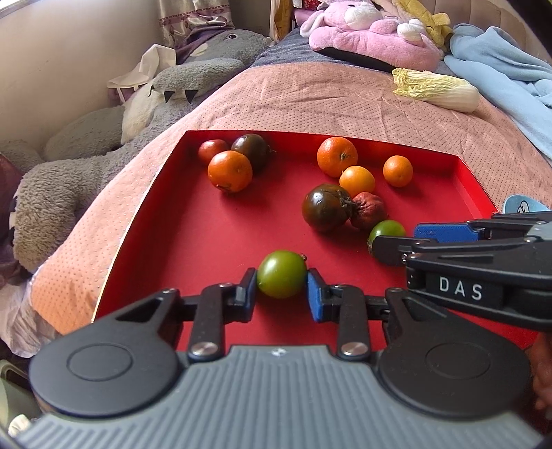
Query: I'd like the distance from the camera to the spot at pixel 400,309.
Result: 3.0 inches.
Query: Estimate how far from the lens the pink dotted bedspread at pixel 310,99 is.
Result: 15.1 inches.
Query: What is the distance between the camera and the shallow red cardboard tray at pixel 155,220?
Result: 7.6 inches.
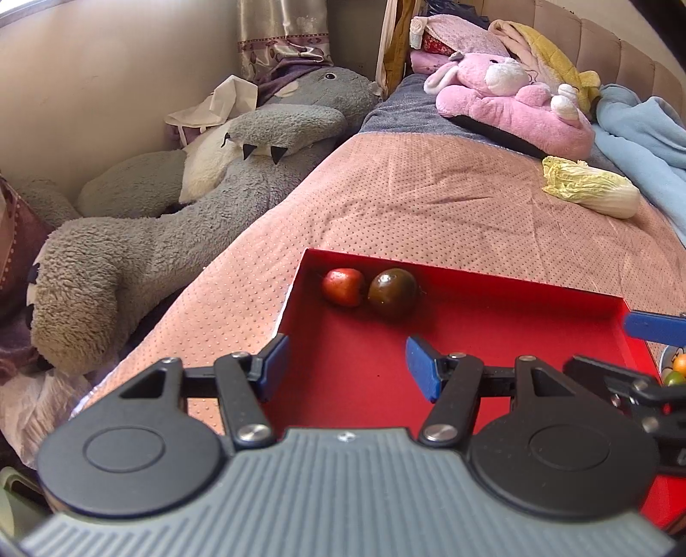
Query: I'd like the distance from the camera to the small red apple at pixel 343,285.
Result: 9.1 inches.
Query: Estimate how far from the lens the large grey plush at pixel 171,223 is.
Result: 25.3 inches.
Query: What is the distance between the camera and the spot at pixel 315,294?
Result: 9.8 inches.
